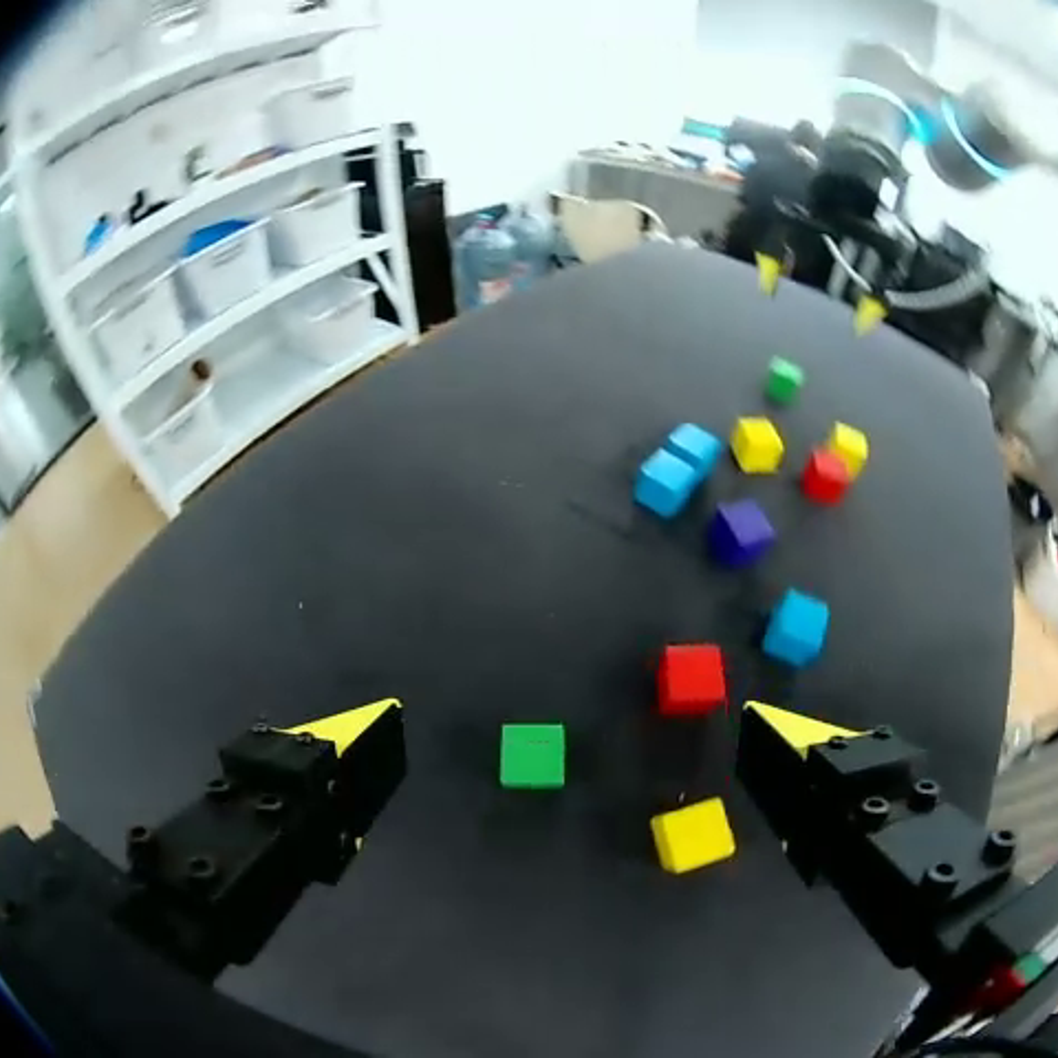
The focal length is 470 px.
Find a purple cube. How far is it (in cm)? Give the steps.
Position in the image: (741, 534)
Opposite edges: (724, 503), (752, 558)
Apparent size = √((752 − 724)² + (558 − 503)²) = 62 px
Actual size ≈ 4.1 cm
Distance = focal length × actual size ÷ apparent size = 470 × 4.1 ÷ 62 = 31.1 cm
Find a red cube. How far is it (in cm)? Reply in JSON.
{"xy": [693, 671], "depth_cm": 23.1}
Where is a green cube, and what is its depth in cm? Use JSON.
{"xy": [532, 748], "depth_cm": 20.6}
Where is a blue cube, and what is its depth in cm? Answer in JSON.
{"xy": [796, 629], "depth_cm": 24.5}
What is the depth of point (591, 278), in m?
0.599
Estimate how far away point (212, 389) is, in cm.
133.7
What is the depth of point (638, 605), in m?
0.287
